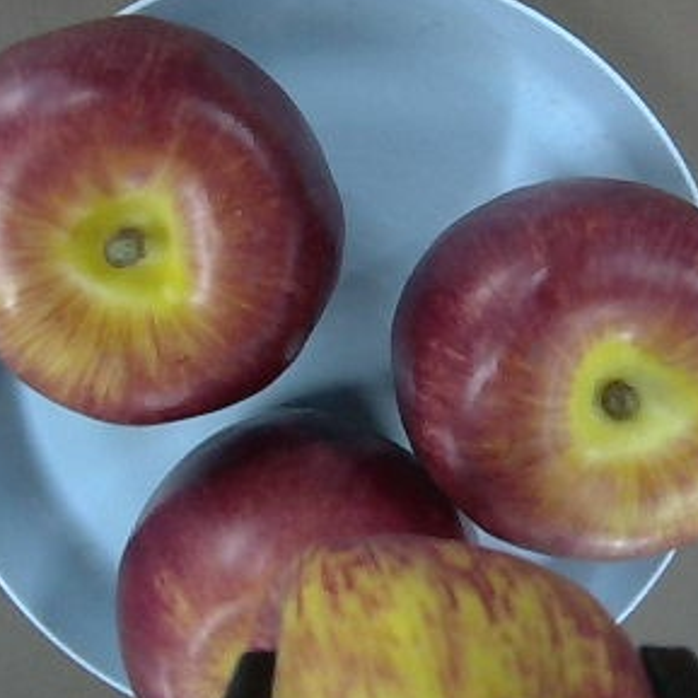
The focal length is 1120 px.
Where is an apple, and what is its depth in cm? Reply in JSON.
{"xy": [138, 218], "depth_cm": 19.6}
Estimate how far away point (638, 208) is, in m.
0.209
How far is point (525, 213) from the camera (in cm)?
21.3
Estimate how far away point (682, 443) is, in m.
0.207
